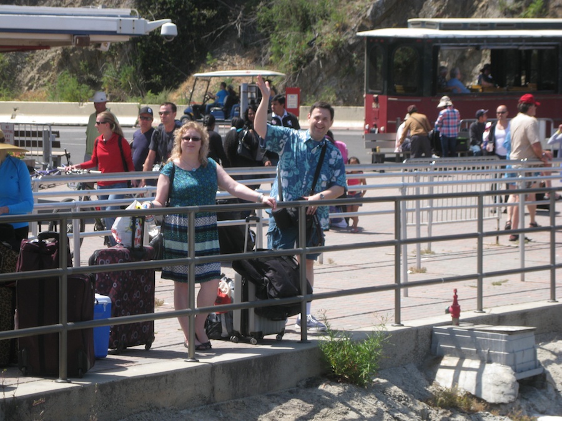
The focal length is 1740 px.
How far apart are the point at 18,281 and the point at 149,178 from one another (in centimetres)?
836

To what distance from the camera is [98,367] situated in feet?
36.3

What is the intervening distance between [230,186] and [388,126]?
36633 mm

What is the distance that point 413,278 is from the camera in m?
19.0

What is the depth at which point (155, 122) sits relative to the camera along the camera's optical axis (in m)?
68.7

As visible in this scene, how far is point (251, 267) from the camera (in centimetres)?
1217

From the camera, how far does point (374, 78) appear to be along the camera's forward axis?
5094 centimetres

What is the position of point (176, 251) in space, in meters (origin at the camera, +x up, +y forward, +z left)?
(-0.27, 11.69, 0.70)

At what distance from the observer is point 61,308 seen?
33.0ft

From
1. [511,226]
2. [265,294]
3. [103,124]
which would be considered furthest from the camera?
[511,226]

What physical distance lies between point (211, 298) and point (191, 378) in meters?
1.10

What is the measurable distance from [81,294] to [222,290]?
2948 mm

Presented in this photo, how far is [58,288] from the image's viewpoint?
10.3 m

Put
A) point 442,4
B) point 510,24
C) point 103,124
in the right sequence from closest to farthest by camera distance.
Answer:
point 103,124 < point 510,24 < point 442,4

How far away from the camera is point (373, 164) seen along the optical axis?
22.3 m

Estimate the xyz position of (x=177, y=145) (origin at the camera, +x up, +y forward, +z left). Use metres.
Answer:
(0.46, 12.13, 0.72)

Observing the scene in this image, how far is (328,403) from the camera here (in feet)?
38.9

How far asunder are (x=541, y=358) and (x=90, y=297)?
5.83 meters

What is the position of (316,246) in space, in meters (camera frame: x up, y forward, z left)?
(-0.27, 13.03, -0.26)

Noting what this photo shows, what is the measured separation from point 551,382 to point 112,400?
5271 millimetres

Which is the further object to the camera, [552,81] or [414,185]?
[552,81]

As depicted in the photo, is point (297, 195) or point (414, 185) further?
point (414, 185)

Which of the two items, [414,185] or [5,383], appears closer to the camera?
[5,383]
